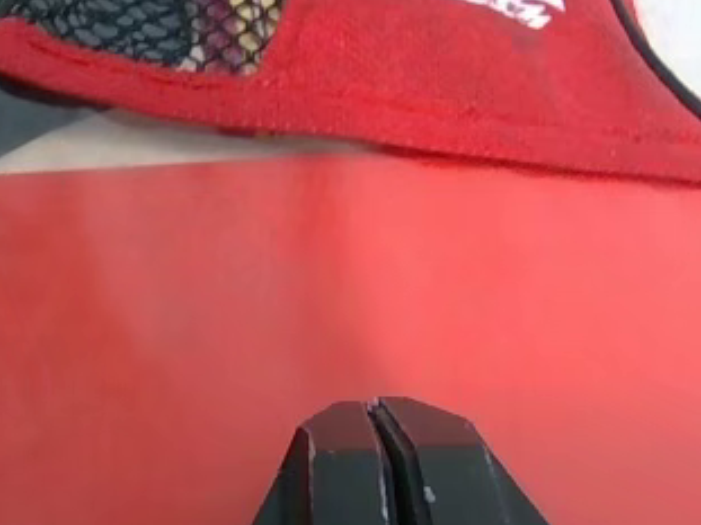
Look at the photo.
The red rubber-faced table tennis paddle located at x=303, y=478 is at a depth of 7.4 centimeters.
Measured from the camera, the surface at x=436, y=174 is 13.4 centimeters away.
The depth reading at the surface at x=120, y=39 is 13.6 centimeters.
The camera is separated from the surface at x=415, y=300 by 12.5 centimeters.
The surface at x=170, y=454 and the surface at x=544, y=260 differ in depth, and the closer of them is the surface at x=170, y=454.
